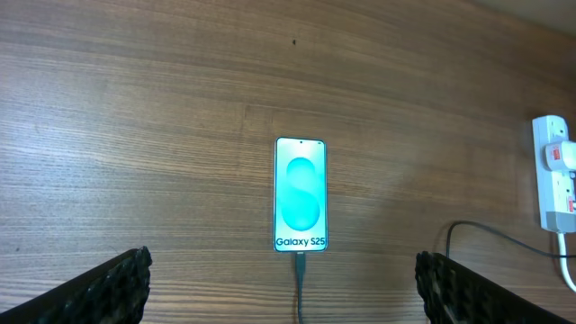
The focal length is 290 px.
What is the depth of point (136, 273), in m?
0.089
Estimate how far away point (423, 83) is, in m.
0.479
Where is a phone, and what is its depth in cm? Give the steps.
Location: (301, 190)
Edge pixels: (301, 139), (301, 250)
Size in the image = 250 - 139 = 111 px
True size: about 14.4 cm
Depth = focal length * true size / size in the image = 290 * 14.4 / 111 = 37.6 cm
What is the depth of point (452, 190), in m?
0.458
